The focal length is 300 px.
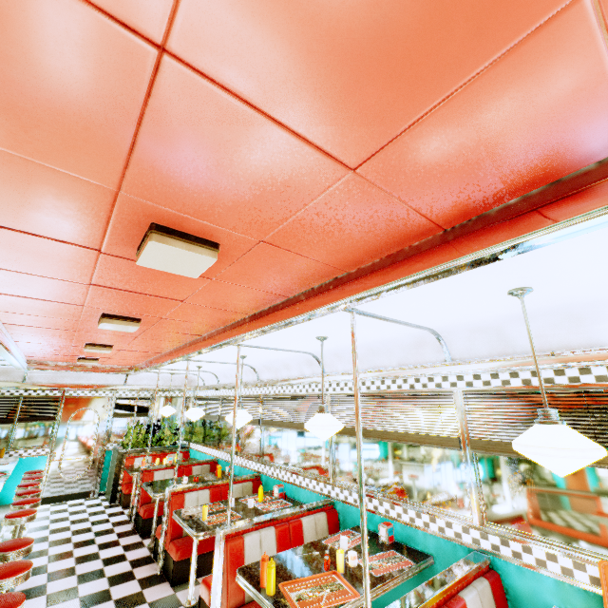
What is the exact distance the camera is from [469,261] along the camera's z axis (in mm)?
1392

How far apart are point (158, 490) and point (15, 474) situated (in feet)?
15.6

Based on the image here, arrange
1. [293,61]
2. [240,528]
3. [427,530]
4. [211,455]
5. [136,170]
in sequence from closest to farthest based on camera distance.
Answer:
[293,61] → [136,170] → [427,530] → [240,528] → [211,455]

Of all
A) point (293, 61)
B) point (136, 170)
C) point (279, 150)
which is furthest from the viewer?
point (136, 170)

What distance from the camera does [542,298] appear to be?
2.20m

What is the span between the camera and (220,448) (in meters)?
7.23

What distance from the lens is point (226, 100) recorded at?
86cm

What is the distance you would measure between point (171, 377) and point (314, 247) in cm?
757

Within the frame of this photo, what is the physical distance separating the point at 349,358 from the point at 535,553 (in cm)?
253

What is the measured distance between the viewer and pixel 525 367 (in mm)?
2660

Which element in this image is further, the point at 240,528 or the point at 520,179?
the point at 240,528

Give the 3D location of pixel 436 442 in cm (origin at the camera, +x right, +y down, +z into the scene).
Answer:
(141, 147, 323)

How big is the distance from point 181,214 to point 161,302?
1477 mm

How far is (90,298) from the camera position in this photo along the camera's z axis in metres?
2.54

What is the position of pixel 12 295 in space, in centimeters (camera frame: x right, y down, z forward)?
(-236, -7, 246)

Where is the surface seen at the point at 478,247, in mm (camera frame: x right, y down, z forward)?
(769, -249, 1341)

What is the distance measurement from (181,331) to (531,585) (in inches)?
160

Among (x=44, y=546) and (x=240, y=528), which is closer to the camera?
(x=240, y=528)

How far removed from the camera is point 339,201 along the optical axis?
131cm

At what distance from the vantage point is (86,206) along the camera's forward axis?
1348 millimetres

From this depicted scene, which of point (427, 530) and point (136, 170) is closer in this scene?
point (136, 170)

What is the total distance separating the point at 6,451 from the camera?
719 cm

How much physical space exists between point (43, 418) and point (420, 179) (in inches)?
400
